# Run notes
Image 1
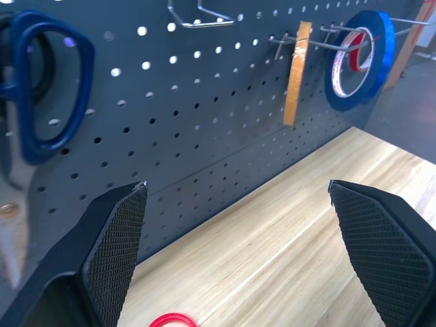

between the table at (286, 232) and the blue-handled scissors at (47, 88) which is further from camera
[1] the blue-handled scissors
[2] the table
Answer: [2] the table
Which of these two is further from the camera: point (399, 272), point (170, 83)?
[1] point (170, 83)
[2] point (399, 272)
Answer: [1] point (170, 83)
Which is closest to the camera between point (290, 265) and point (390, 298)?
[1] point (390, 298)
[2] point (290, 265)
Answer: [1] point (390, 298)
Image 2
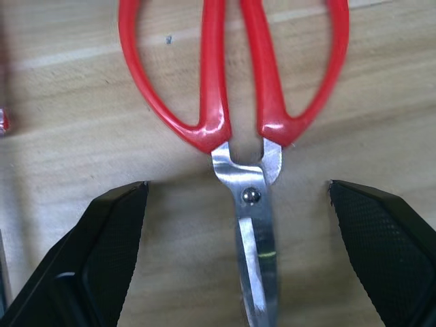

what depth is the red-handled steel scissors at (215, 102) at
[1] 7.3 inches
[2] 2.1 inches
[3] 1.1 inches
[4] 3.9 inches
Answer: [4] 3.9 inches
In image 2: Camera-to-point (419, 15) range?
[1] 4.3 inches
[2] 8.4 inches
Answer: [1] 4.3 inches
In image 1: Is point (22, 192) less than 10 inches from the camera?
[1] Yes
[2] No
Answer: [1] Yes
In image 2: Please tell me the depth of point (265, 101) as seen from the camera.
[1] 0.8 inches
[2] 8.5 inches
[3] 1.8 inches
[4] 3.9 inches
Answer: [4] 3.9 inches
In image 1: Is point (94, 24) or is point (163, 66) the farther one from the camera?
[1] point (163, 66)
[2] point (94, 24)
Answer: [1] point (163, 66)
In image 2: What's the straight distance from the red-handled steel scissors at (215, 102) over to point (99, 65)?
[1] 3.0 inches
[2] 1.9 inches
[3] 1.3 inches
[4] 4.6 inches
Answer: [2] 1.9 inches
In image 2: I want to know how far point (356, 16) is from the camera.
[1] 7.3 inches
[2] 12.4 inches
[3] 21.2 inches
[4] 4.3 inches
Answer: [4] 4.3 inches
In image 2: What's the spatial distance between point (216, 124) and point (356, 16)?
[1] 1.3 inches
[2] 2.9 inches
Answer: [2] 2.9 inches
